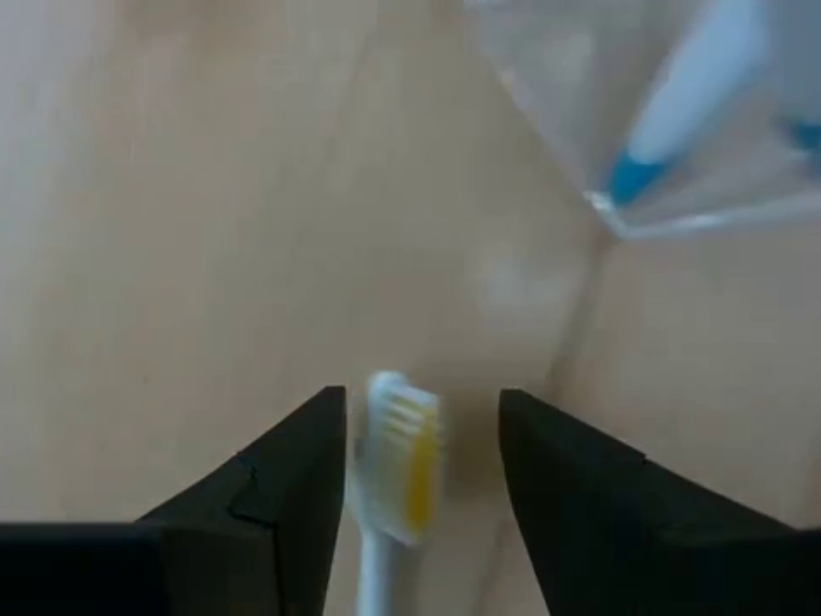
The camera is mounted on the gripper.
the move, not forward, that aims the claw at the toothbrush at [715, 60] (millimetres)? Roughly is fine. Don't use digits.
fifty-nine millimetres to the right, sixty-five millimetres up
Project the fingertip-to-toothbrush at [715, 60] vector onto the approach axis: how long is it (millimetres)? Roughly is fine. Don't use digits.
twenty-five millimetres
